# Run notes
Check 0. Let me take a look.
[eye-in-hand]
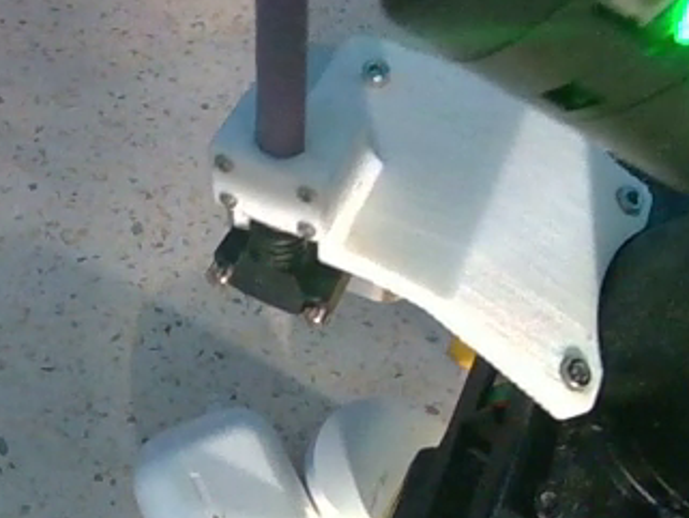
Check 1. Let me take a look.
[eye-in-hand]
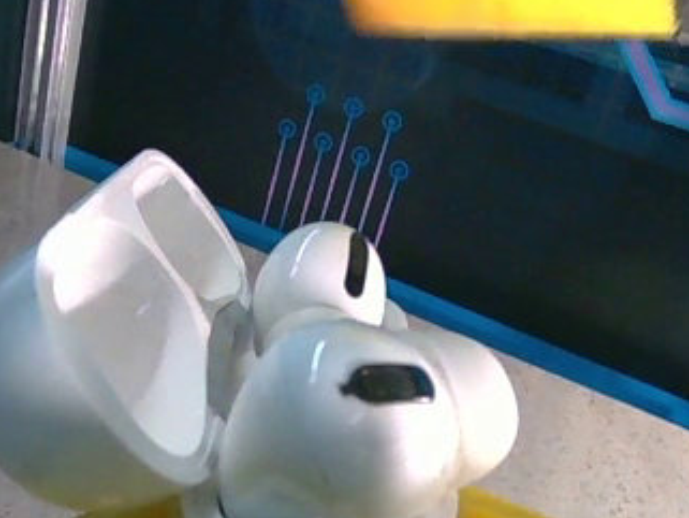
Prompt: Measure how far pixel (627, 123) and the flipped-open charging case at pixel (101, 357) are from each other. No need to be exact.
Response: 64 centimetres

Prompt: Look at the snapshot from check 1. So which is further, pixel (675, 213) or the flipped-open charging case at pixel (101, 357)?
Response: pixel (675, 213)

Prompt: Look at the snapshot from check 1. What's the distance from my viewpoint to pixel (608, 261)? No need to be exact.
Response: 68 centimetres

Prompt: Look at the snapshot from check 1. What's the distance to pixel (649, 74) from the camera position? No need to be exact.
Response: 63 centimetres

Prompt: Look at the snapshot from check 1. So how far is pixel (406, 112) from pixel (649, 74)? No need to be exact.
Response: 19 centimetres

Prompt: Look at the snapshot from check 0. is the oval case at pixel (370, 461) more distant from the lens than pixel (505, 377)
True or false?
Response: true

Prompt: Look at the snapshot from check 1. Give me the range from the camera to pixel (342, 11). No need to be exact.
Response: 70 centimetres

